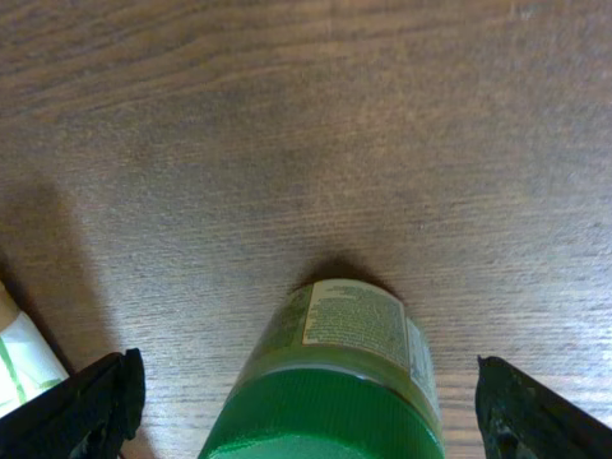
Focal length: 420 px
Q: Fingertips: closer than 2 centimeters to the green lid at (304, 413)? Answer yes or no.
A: Yes.
